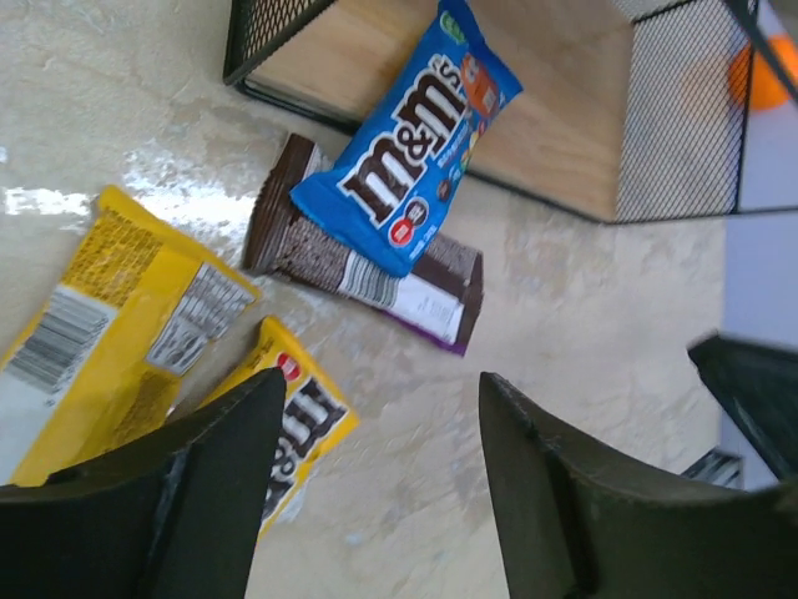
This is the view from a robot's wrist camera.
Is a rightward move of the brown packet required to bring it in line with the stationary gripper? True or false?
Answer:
False
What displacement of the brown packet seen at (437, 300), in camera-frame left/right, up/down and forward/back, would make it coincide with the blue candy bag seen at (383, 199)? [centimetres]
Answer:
2.6cm left, 4.2cm up and 4.8cm back
